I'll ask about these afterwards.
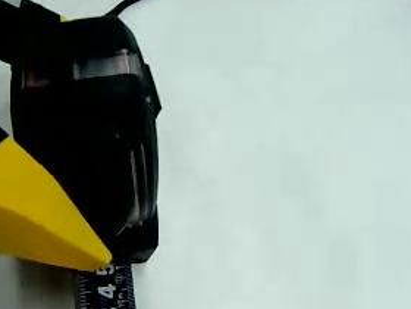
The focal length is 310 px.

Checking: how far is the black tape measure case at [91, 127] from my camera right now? Around 82 mm.
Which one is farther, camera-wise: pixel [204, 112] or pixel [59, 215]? Pixel [204, 112] is further away.
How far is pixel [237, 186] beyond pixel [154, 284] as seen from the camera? 37 mm.
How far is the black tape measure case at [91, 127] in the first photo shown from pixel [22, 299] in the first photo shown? That's roughly 95 mm.
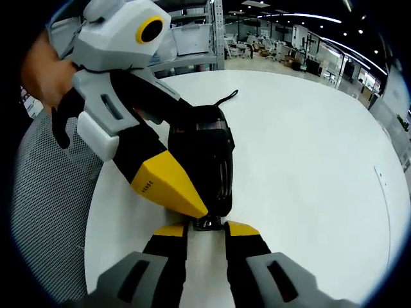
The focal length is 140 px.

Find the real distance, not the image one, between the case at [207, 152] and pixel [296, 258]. roughly 144 mm
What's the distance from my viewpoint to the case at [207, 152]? About 87 mm from the camera.
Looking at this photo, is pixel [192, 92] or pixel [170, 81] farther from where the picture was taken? Pixel [170, 81], it's more distant.
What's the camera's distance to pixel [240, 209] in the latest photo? It's roughly 133 mm from the lens.
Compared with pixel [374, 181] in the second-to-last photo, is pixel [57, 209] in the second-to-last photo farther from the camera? no
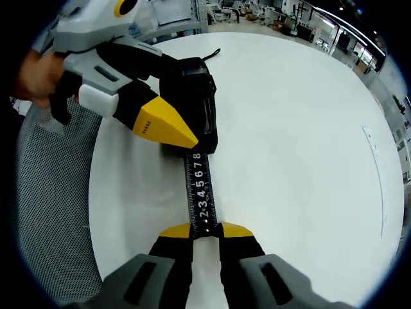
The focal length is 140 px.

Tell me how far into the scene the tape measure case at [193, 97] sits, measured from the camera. Roughly 96 mm.
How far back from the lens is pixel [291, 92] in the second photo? Close to 292 mm.
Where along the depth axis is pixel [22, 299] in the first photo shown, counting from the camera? It's 112 mm away.
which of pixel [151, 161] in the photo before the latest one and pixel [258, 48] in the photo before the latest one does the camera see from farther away That's pixel [258, 48] in the photo before the latest one.
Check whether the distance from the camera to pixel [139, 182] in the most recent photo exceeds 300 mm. no
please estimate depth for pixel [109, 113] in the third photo It's 73 mm away.
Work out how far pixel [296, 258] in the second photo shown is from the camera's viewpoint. Roughly 90 mm from the viewpoint.
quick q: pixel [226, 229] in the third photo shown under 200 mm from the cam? yes
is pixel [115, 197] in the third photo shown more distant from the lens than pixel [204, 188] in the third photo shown yes
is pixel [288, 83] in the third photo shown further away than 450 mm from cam no
